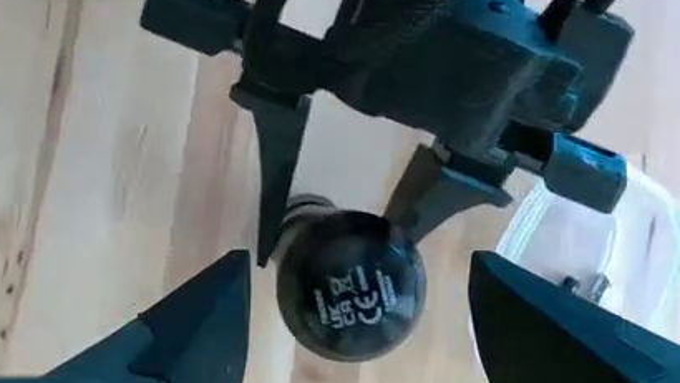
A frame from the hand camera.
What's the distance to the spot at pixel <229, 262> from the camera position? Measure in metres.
0.097 m.
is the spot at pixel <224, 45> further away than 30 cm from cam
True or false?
False
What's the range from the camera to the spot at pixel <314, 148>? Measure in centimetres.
Around 34.8 cm.
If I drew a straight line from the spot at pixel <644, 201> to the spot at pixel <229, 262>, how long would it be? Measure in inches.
I get 14.0 in.
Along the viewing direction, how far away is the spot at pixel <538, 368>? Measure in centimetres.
8.1 cm.
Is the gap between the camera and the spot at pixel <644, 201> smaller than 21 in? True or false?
True
